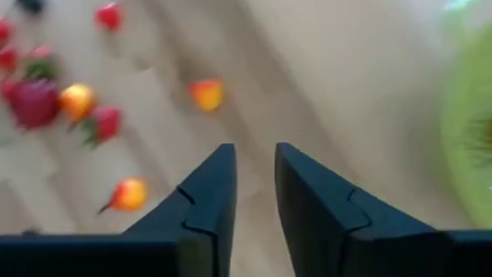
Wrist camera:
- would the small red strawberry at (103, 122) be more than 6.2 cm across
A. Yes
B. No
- B
